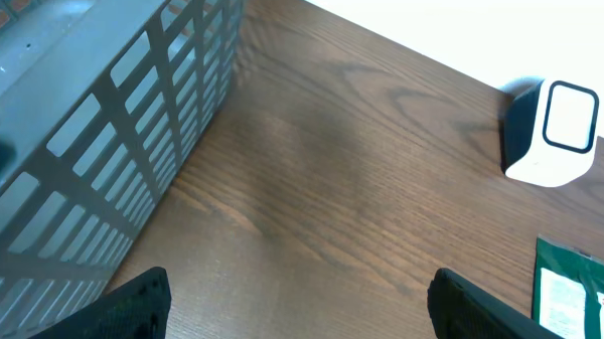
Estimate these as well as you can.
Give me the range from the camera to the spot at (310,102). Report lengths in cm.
About 43 centimeters.
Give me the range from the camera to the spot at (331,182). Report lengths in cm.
About 40 centimeters.
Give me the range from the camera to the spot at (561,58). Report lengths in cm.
About 44 centimeters.
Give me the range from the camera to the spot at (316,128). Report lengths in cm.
About 42 centimeters.
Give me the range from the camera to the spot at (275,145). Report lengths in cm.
About 40 centimeters.
